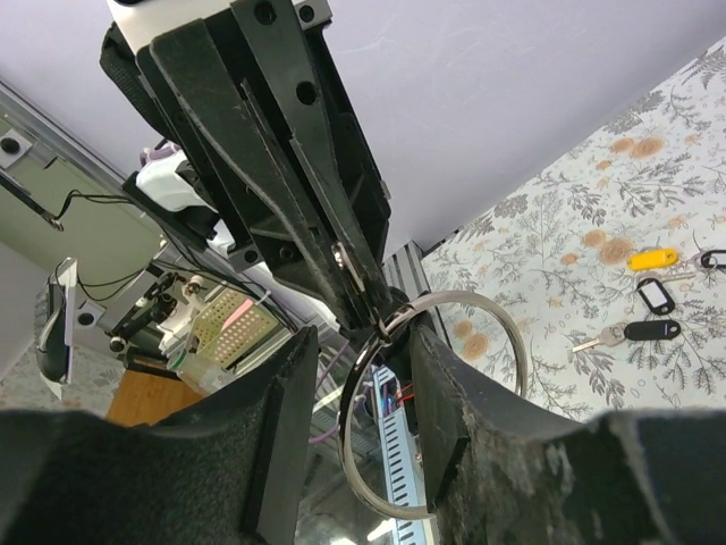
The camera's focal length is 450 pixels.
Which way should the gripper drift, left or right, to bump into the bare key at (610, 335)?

right

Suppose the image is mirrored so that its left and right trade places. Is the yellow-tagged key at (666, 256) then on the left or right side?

left

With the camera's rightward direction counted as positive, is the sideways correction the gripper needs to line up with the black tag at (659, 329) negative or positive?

positive

